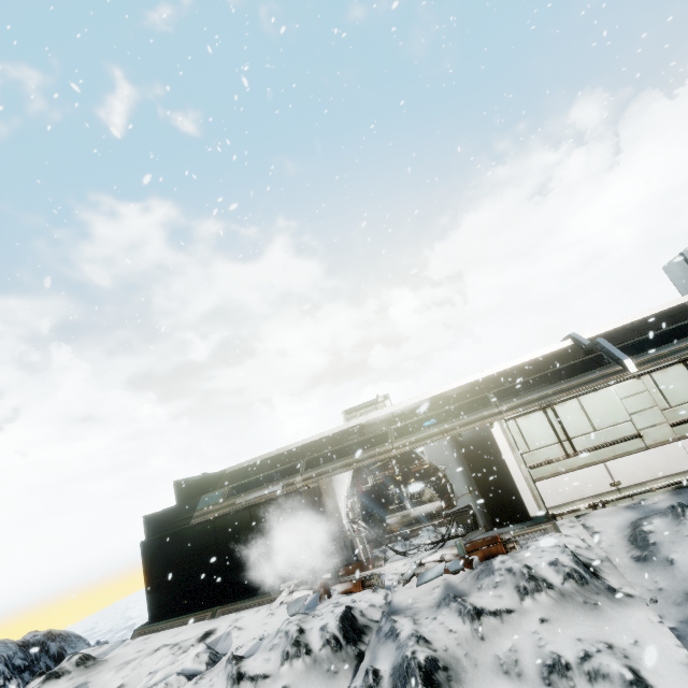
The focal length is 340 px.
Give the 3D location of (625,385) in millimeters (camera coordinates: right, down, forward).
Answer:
(7674, 1130, 9391)

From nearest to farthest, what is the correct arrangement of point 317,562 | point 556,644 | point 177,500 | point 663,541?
1. point 556,644
2. point 663,541
3. point 317,562
4. point 177,500

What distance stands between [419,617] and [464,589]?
48.2 inches

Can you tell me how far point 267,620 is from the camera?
9.52 metres

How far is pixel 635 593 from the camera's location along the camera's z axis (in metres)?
6.18

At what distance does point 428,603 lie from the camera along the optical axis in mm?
7609

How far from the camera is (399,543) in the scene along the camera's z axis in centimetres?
1086

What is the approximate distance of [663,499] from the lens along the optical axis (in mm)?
8375

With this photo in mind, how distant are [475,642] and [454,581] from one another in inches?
92.4

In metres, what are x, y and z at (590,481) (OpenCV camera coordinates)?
(6.61, 3.67, 9.22)

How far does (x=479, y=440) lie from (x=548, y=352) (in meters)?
5.11

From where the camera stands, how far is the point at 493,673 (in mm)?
5434

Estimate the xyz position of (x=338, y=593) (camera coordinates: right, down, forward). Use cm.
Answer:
(-16, 687, 945)

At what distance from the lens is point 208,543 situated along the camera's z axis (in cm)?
1259

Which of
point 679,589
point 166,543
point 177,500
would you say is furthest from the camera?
point 177,500

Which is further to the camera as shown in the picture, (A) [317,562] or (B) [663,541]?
(A) [317,562]

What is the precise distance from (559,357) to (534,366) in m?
0.85

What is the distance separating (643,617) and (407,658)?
3920mm

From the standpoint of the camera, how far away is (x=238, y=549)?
1215cm

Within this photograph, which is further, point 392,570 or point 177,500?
point 177,500

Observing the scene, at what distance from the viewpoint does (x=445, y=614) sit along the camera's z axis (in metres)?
6.58

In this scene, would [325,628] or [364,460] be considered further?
[364,460]

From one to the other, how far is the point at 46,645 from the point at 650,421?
2091 cm
